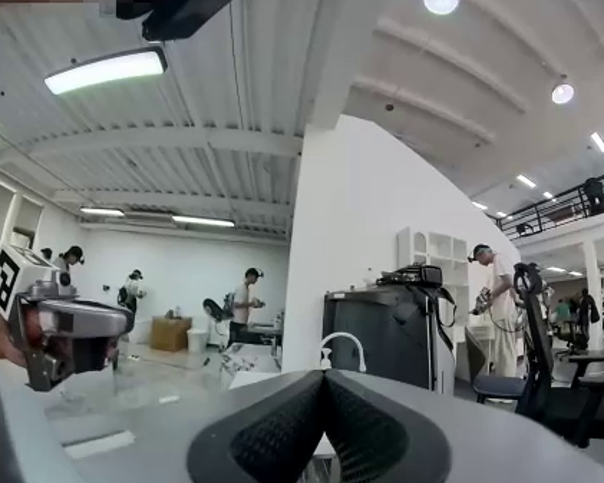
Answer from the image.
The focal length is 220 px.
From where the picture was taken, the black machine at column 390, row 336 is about 91 cm away.
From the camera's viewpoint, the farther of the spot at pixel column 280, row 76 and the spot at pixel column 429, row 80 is the spot at pixel column 429, row 80.
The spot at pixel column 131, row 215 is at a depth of 417 cm.
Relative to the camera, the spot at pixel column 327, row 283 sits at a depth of 141 cm.
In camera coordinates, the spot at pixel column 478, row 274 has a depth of 243 cm.
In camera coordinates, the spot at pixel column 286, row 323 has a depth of 131 cm.
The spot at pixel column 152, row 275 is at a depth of 435 cm.
